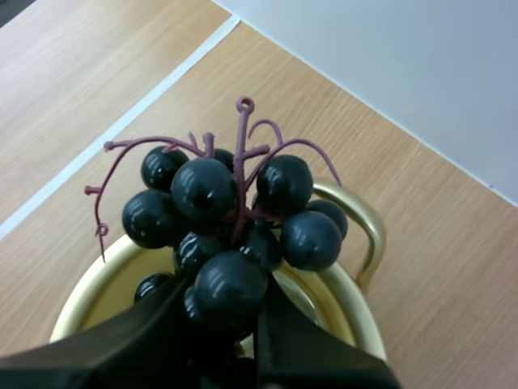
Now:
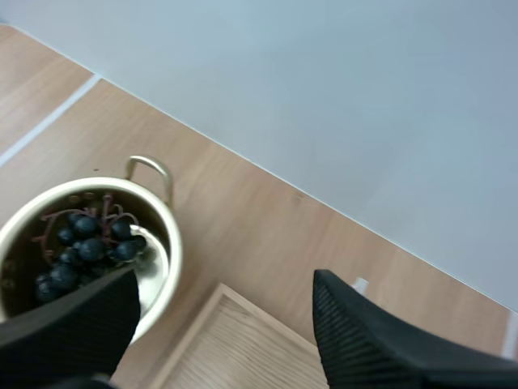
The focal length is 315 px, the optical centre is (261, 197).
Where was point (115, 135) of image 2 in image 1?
[255, 113]
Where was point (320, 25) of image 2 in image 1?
out of view
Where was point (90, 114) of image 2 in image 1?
[221, 77]
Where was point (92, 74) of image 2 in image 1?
[229, 14]
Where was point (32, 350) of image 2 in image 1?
on the gripper
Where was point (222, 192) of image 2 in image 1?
[429, 239]
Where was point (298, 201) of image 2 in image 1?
out of view
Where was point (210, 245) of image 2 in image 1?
[403, 338]
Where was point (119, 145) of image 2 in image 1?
[260, 130]
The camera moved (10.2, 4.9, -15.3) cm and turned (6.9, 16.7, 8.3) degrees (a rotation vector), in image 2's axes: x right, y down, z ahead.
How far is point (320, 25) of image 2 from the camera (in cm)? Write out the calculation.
Match in image 1: out of view, so can't triangulate
Depth by eye ≈ 20.3 cm
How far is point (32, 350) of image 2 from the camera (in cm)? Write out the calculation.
Match in image 1: it moves with the camera, so can't triangulate
Depth by eye ≈ 6.3 cm
